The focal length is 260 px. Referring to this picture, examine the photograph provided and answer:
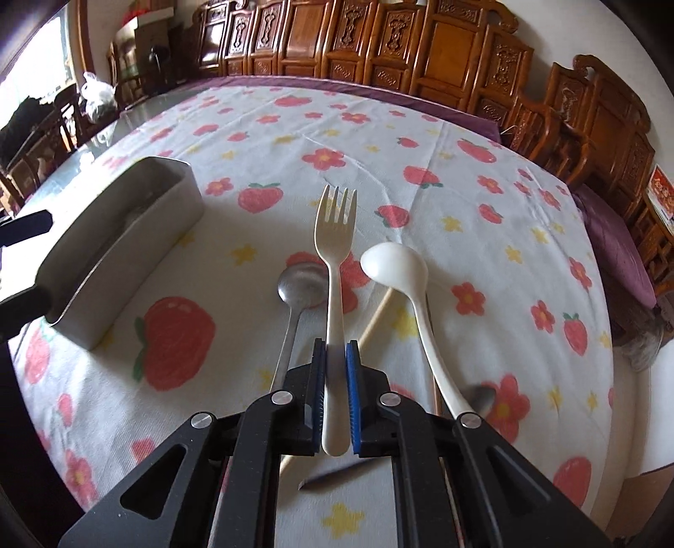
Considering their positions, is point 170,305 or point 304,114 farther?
point 304,114

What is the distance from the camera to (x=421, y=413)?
7.1 centimetres

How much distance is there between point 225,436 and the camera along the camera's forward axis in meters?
0.067

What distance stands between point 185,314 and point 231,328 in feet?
0.146

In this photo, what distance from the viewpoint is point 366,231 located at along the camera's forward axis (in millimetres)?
238

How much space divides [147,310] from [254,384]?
4.72 inches

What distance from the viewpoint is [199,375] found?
0.158 meters

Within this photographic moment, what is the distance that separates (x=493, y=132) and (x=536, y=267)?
808 millimetres

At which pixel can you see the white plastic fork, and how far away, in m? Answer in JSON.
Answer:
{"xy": [335, 236], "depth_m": 0.167}

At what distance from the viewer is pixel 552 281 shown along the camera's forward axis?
22.2 cm

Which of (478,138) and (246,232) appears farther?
(478,138)

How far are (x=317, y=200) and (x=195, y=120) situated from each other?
0.404m

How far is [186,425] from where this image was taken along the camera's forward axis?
0.201 ft

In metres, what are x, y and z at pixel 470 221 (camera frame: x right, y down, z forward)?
(0.152, -0.070, 0.258)

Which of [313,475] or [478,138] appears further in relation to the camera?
[478,138]

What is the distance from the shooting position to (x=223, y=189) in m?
0.267

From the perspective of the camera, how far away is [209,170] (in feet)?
0.956

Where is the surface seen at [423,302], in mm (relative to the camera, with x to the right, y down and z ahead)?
(64, 13, 180)
